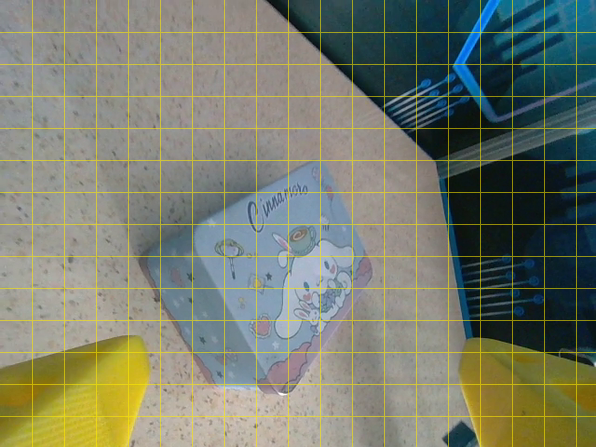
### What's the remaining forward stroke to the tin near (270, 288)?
13.6 centimeters

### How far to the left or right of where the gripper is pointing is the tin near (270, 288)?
left 2.3 centimeters

